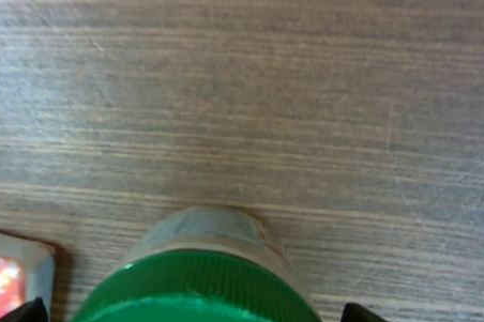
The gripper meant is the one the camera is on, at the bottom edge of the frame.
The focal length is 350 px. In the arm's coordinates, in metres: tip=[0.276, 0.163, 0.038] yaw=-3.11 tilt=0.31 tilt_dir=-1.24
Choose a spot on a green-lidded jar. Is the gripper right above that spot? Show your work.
Green-lidded jar: pixel (199, 317)
Where the gripper would land: (191, 319)
Gap right in the image ~ 0.005 m
Gap up in the image ~ 0.016 m
Image right, in the arm's axes = (cos(yaw), sin(yaw)) = (cos(-3.11), sin(-3.11)) = (-1.000, -0.032)
Image up, in the arm's axes = (-sin(yaw), cos(yaw)) = (0.032, -1.000)
Move = gap right * image right + gap up * image up = 0.005 * (-1.000, -0.032) + 0.016 * (0.032, -1.000) = (-0.004, -0.016) m
Goal = tip + move = (0.276, 0.163) + (-0.004, -0.016) = (0.272, 0.147) m
Length of the move = sqrt((-0.004)**2 + (-0.016)**2) = 0.016 m
Lined up (within 0.02 m)? 0.016 < 0.02, so yes
